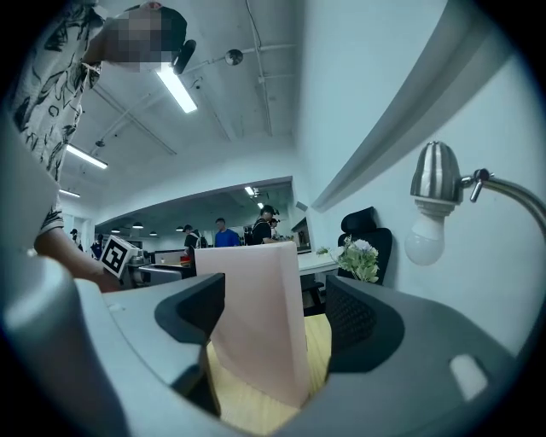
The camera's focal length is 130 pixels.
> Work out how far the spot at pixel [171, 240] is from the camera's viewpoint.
5404 millimetres
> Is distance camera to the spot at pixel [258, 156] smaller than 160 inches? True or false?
True
